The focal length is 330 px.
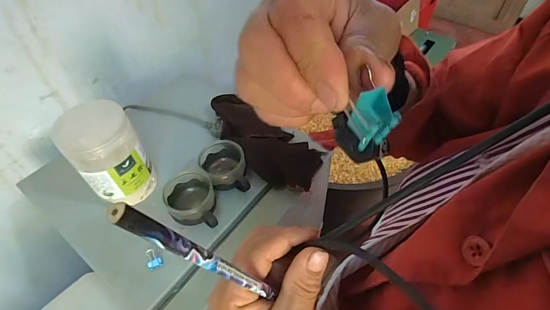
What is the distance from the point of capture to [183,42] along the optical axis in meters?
0.87

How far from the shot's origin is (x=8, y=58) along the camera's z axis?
22.69 inches

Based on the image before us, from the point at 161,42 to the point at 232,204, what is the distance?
51.1 cm

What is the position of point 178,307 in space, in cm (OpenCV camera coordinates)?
(-13.4, 21.0, 45.4)

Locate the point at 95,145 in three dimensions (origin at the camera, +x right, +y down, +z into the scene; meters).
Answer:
(-0.240, -0.013, 0.439)

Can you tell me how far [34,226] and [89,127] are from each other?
47.6 centimetres

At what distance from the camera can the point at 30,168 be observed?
27.03 inches

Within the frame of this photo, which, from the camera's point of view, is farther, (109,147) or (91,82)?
(91,82)

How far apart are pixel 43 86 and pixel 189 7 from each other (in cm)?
39.5

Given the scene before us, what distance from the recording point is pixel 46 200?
22.02 inches

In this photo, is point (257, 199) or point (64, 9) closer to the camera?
point (257, 199)

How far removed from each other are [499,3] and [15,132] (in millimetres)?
2730

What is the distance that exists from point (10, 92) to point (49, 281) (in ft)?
1.76

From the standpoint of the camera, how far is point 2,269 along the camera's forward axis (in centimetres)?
75.6

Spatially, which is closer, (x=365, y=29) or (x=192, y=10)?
(x=365, y=29)

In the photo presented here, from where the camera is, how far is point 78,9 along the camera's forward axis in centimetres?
63.4

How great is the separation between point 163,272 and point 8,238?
0.50 meters

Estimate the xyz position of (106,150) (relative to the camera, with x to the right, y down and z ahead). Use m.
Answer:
(-0.233, -0.006, 0.452)

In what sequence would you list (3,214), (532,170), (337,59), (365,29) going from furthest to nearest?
(3,214) > (532,170) > (365,29) > (337,59)

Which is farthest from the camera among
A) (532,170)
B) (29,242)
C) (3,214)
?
(29,242)

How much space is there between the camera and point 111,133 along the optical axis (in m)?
0.46

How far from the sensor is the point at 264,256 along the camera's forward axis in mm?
207

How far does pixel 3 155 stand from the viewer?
639mm
